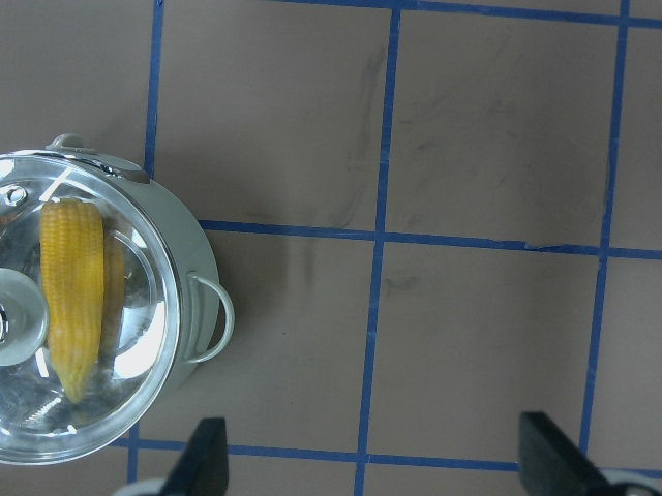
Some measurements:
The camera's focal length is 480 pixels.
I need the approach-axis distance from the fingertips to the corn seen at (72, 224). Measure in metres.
~0.243 m
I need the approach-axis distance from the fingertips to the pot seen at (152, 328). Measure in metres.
~0.236 m
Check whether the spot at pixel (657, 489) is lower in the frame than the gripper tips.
Yes
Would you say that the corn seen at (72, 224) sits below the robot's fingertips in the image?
No
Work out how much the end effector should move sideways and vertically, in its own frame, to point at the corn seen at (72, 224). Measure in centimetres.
Left by 22.9 cm and up by 5.6 cm
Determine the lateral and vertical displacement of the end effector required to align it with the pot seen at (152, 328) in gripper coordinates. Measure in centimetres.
Left by 16.3 cm and down by 3.0 cm
